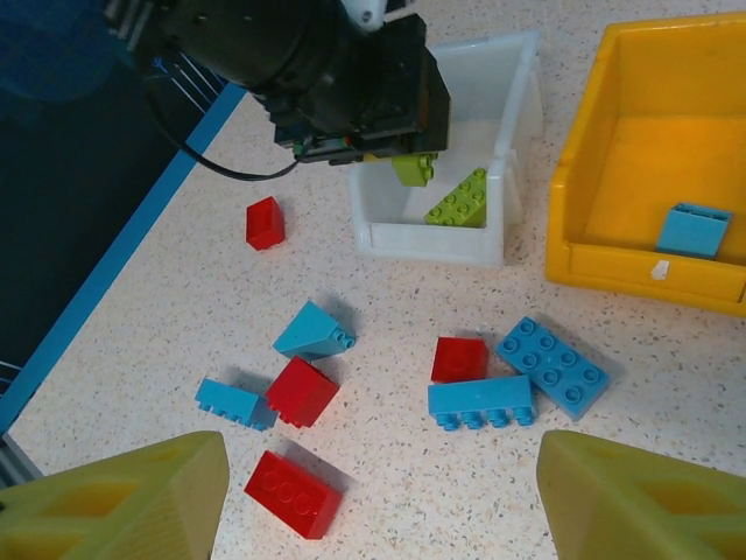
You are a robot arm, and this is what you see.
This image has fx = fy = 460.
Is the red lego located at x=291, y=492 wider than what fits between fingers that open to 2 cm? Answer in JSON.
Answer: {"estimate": true}
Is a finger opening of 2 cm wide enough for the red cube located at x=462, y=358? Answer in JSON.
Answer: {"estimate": false}
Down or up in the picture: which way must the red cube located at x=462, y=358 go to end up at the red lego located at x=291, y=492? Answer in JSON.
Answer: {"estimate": "down"}
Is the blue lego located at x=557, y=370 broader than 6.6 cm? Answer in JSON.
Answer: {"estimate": false}
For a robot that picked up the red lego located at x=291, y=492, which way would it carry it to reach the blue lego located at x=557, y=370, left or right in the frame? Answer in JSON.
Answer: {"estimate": "right"}
